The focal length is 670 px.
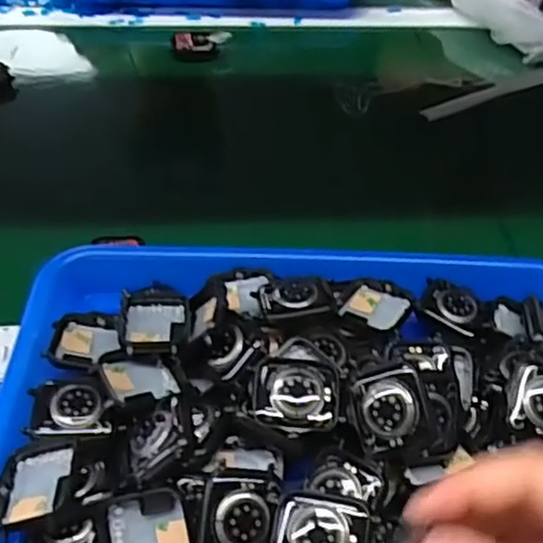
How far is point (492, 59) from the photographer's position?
698 millimetres

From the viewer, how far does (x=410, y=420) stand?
11.94 inches

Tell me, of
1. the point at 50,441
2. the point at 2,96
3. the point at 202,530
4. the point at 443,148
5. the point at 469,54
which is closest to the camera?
the point at 202,530

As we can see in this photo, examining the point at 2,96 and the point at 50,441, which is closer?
the point at 50,441

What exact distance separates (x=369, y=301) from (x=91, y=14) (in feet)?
1.725

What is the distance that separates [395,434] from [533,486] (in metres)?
0.098

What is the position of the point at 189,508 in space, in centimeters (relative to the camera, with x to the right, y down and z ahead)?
(-3.5, 10.3, 29.9)

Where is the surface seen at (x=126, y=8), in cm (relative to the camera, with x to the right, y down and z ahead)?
(-15.7, -28.5, 72.9)

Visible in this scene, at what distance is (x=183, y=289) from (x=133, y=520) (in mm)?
149

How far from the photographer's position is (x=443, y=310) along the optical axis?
1.282ft

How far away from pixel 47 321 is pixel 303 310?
0.139 meters

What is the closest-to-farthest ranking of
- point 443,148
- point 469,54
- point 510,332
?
point 510,332 → point 469,54 → point 443,148

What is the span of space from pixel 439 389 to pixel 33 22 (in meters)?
0.613

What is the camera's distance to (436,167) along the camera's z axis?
1.277m

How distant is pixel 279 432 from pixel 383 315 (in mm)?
100

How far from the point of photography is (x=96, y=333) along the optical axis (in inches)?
14.98

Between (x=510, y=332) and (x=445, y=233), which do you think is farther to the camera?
(x=445, y=233)

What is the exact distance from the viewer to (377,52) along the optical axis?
3.594 ft

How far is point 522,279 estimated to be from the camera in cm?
41.9

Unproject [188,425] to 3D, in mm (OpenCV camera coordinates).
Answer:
(-38, 71, 318)

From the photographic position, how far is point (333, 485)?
11.95 inches

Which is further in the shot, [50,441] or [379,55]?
[379,55]

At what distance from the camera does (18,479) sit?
1.048 feet
